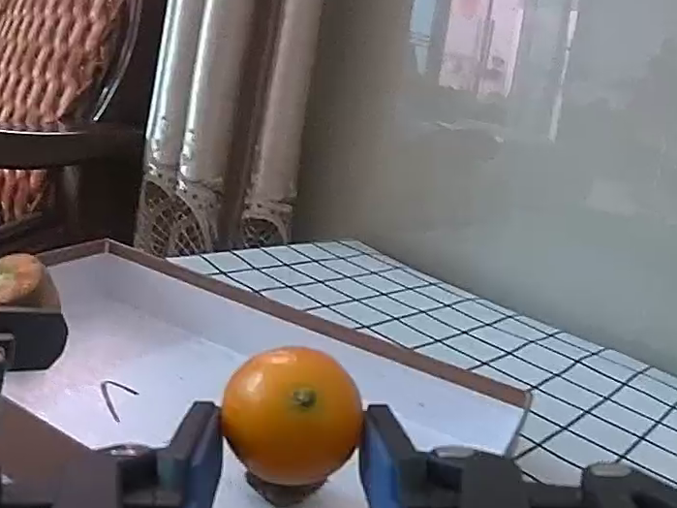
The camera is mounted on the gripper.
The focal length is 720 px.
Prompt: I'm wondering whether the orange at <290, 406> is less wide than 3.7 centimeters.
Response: Yes

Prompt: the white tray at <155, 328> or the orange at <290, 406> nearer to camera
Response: The orange

